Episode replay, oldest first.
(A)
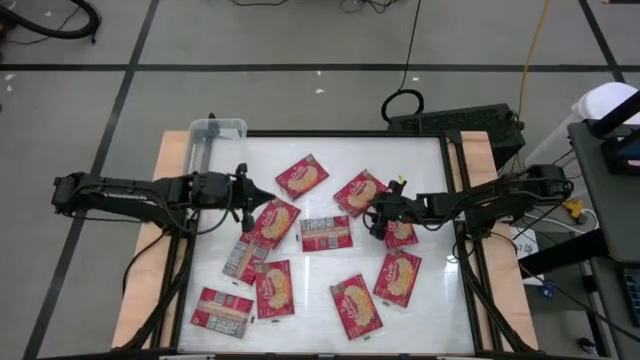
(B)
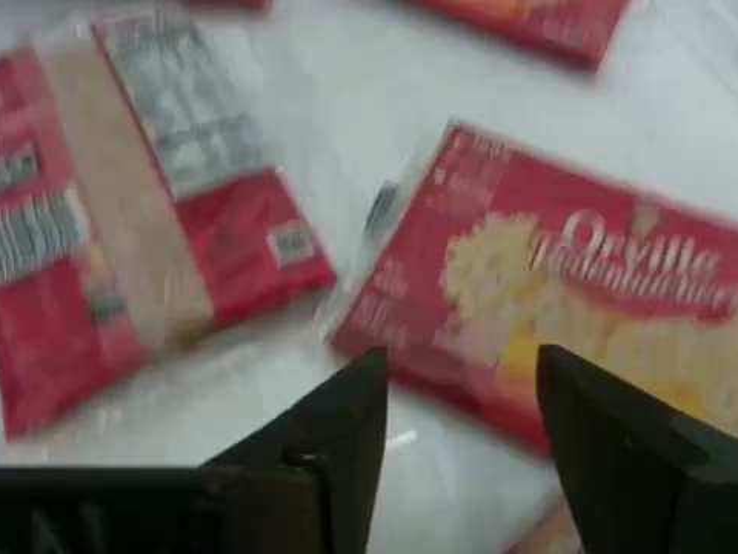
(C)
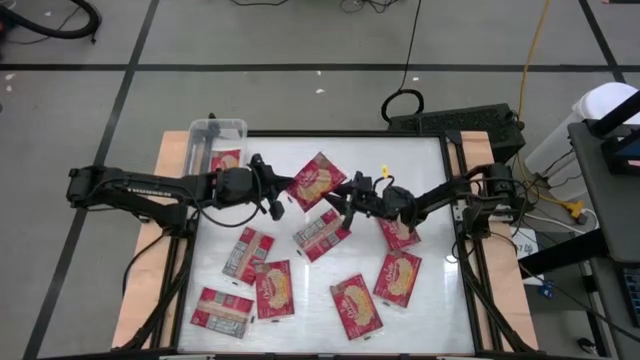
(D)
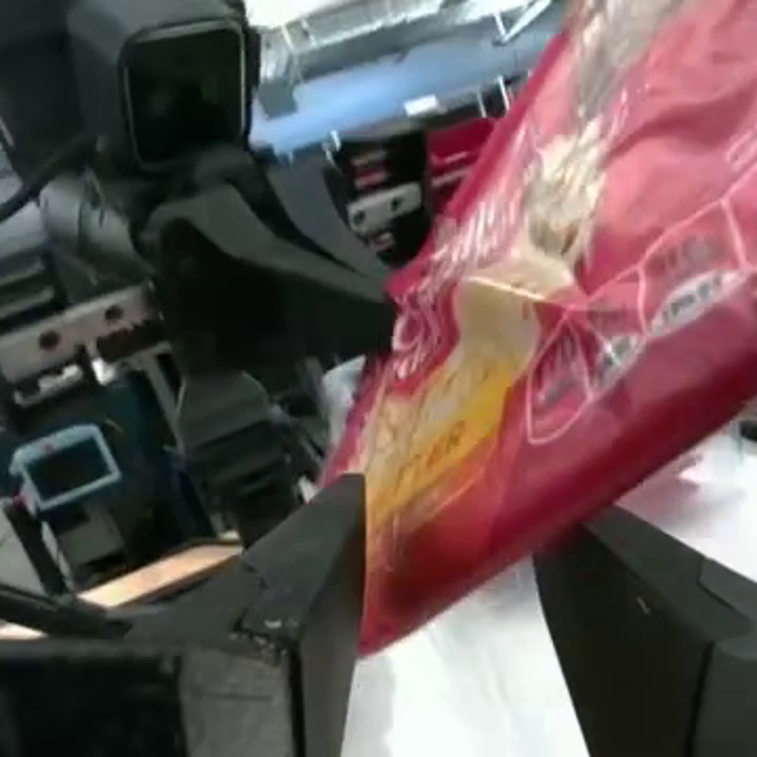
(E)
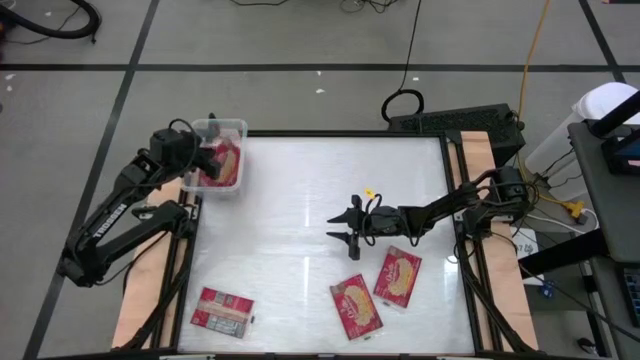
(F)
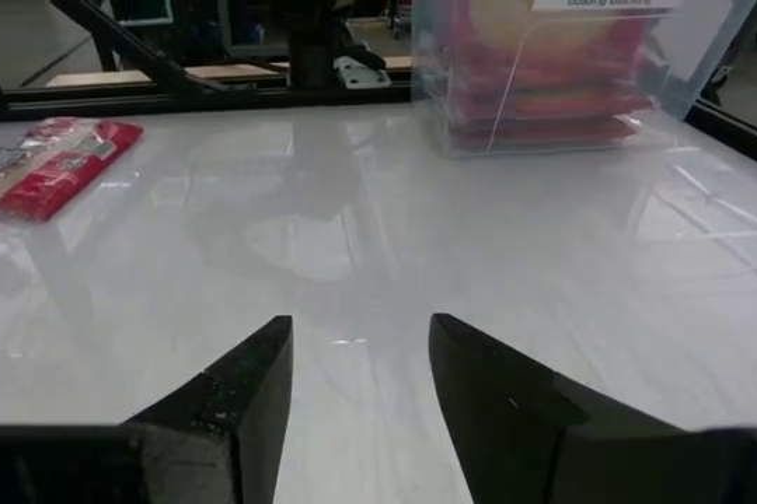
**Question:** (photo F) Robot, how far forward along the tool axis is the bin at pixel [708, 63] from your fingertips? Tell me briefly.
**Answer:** About 29.0 centimeters, forward only.

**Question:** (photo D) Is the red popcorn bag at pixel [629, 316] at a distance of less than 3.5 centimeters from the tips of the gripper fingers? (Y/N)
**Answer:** N

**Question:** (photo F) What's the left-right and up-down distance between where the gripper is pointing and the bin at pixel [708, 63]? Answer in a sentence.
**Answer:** The move is 29.9 centimeters right and 7.1 centimeters up.

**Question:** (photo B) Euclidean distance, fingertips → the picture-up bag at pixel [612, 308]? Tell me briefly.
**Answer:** Close to 6.3 centimeters.

